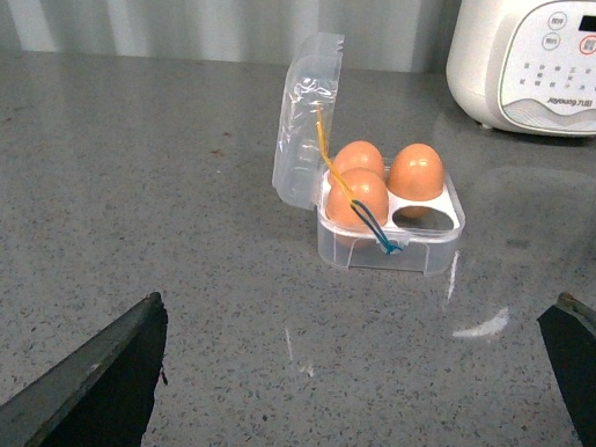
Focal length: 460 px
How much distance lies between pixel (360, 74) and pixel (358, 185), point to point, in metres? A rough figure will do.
My estimate is 0.47 metres.
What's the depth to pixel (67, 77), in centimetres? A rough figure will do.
Approximately 65 centimetres.
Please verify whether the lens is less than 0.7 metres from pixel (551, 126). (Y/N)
Y
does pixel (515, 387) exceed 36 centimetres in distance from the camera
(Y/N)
N
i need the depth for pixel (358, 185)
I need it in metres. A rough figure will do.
That's 0.30 metres.
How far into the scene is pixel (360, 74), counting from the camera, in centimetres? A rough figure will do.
It's about 72 centimetres away.
